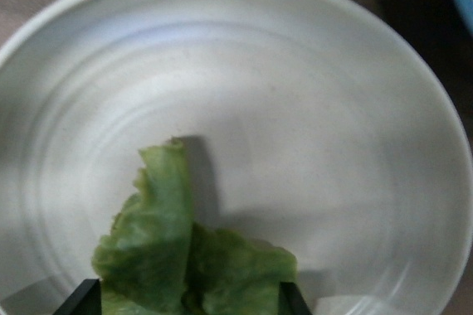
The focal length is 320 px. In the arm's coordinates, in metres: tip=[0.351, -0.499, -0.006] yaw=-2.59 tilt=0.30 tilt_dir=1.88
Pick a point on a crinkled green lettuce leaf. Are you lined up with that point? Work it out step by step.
Crinkled green lettuce leaf: pixel (190, 282)
Going straight down, the gripper lands at: (189, 299)
Gap right in the image ≈ 0.003 m
Gap up in the image ≈ 0.024 m
Image right, in the arm's axes = (cos(yaw), sin(yaw)) = (cos(-2.59), sin(-2.59)) = (-0.852, -0.524)
Image up, in the arm's axes = (-sin(yaw), cos(yaw)) = (0.524, -0.852)
Move = gap right * image right + gap up * image up = 0.003 * (-0.852, -0.524) + 0.024 * (0.524, -0.852) = (0.010, -0.022) m
Goal = tip + move = (0.351, -0.499) + (0.010, -0.022) = (0.361, -0.521) m
Distance to move = sqrt(0.010^2 + (-0.022)^2) = 0.024 m
Lined up (within 0.02 m)? 0.024 >= 0.02, so no
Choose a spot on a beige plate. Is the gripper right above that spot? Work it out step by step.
Beige plate: pixel (315, 140)
Going straight down, the gripper lands at: (189, 299)
Gap right in the image ≈ 0.053 m
Gap up in the image ≈ 0.085 m
Image right, in the arm's axes = (cos(yaw), sin(yaw)) = (cos(-2.59), sin(-2.59)) = (-0.852, -0.524)
Image up, in the arm's axes = (-sin(yaw), cos(yaw)) = (0.524, -0.852)
Move = gap right * image right + gap up * image up = 0.053 * (-0.852, -0.524) + 0.085 * (0.524, -0.852) = (-0.001, -0.100) m
Goal = tip + move = (0.351, -0.499) + (-0.001, -0.100) = (0.350, -0.599) m
Distance to move = sqrt((-0.001)^2 + (-0.100)^2) = 0.100 m
Lined up (within 0.02 m)? 0.100 >= 0.02, so no
